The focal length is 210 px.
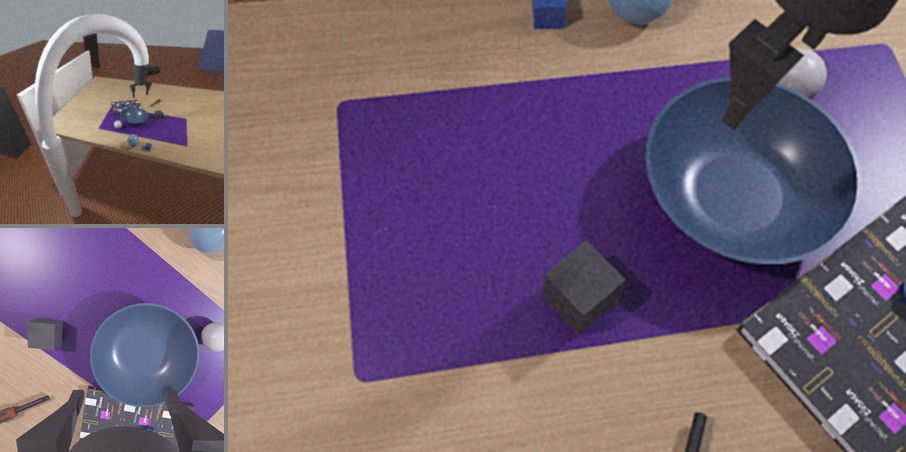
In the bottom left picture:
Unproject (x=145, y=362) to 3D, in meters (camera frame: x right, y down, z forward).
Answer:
(0.055, 0.037, 0.329)

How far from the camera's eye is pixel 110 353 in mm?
321

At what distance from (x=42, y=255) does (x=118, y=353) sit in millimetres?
183

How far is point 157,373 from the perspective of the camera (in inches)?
12.91

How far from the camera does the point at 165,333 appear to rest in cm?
31.2

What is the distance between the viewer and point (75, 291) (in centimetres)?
31.3

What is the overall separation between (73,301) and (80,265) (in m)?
0.06

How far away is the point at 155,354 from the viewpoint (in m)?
0.32

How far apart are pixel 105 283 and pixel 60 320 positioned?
0.291 ft

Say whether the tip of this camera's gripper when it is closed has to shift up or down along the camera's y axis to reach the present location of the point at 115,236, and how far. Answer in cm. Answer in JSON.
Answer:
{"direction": "up", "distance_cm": 19.3}

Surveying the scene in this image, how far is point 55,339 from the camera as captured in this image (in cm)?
30.0

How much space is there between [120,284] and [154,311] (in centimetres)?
6.7

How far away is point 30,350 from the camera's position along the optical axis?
1.116 ft

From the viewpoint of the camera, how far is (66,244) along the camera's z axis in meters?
0.30

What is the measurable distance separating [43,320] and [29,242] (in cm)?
11.2

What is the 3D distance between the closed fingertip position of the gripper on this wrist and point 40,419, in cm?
25.5

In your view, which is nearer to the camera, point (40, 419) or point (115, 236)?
point (115, 236)

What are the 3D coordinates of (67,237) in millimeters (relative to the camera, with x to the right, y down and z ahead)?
(-63, -146, 296)

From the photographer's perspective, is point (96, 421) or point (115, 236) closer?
point (115, 236)

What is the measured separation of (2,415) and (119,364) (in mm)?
213

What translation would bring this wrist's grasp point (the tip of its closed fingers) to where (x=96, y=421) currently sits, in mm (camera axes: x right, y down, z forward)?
(-36, 91, 173)

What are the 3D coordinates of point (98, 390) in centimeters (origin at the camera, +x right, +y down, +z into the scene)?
(-2.2, 8.2, 33.6)

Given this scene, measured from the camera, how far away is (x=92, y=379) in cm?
34.5
